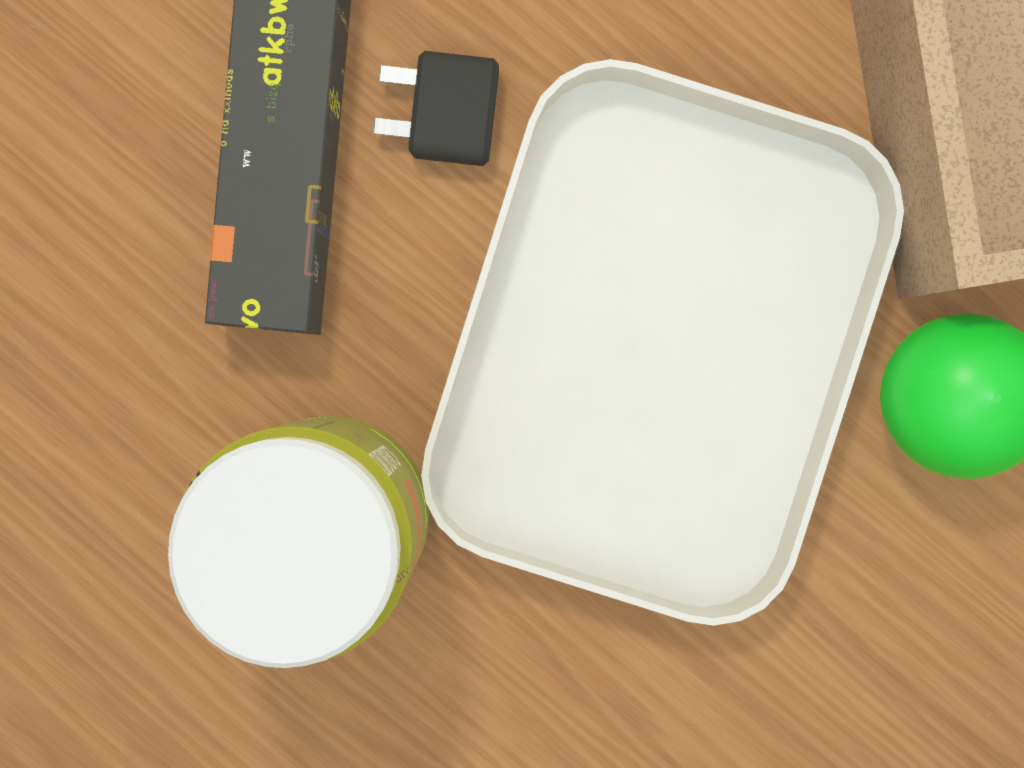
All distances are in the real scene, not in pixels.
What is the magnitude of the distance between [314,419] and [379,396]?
0.163 ft

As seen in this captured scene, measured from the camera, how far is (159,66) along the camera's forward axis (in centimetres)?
55.0

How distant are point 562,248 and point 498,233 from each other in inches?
1.46

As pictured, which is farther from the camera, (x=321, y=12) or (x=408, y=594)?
(x=408, y=594)

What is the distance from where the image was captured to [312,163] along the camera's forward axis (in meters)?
0.514

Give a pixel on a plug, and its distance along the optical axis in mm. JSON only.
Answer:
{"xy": [446, 107], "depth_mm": 531}

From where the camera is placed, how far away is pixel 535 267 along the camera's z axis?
54.8cm

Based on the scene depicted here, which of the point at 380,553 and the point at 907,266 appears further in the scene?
the point at 907,266

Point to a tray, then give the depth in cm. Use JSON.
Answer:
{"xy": [662, 342], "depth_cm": 54.9}

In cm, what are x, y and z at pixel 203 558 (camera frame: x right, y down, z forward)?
(-10.4, 5.9, 43.1)

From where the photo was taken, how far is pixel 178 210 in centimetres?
55.1

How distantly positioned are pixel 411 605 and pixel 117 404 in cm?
15.3

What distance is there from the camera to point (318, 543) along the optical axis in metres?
0.431

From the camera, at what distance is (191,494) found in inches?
16.97

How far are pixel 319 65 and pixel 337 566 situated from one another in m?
0.206

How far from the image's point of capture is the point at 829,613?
553 mm

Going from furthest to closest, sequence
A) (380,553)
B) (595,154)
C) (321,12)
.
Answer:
(595,154) > (321,12) > (380,553)

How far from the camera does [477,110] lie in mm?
531

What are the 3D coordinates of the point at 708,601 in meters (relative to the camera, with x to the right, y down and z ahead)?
(0.084, 0.093, 0.550)
